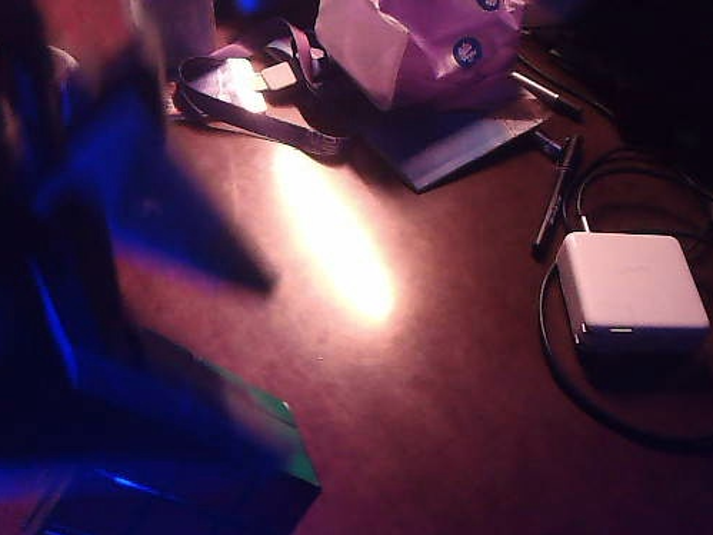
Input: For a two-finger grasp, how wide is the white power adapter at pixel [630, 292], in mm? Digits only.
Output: 83
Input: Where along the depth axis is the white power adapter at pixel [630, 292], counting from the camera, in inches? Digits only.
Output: 15.7
